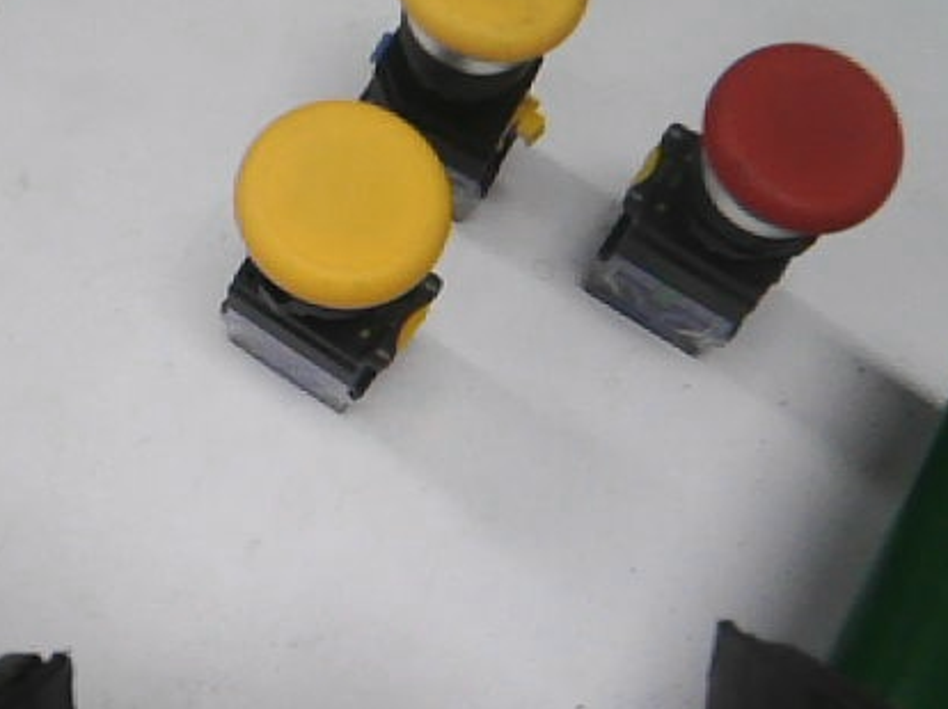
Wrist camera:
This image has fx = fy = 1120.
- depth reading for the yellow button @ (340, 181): 19.5 cm
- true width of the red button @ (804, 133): 3.8 cm
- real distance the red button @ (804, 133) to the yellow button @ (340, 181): 8.7 cm
